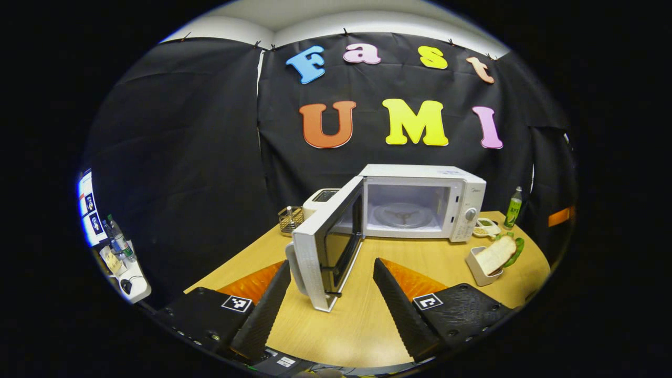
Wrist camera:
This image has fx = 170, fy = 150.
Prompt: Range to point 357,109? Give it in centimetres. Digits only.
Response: 75.2

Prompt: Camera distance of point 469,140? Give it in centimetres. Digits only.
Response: 63.9

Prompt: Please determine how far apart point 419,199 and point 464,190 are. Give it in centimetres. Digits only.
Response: 25.2

